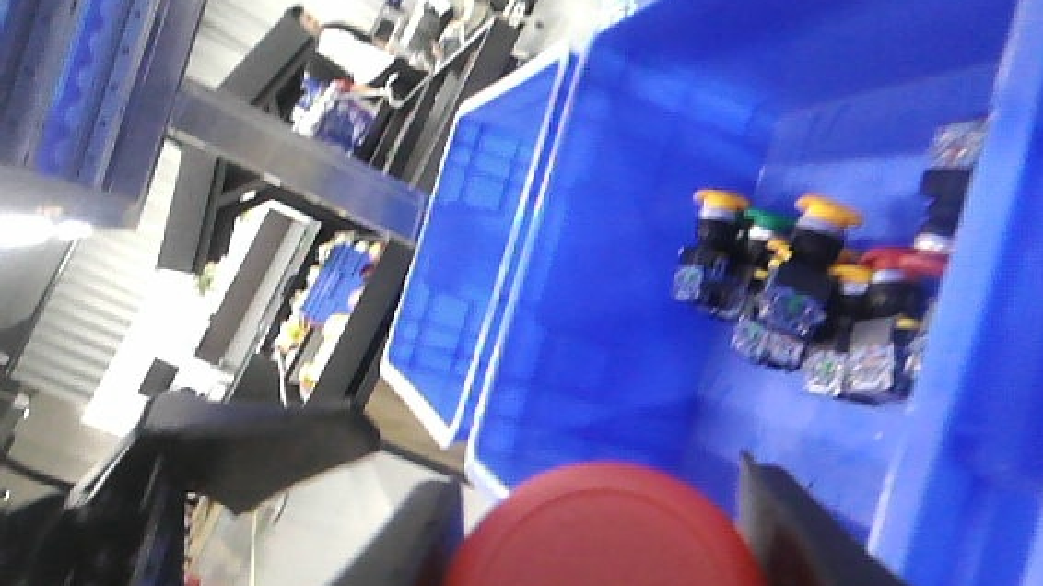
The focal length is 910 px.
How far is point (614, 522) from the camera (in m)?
0.10
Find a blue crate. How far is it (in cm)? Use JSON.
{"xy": [502, 139], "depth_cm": 108.2}
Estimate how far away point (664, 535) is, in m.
0.10
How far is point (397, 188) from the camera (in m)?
1.10
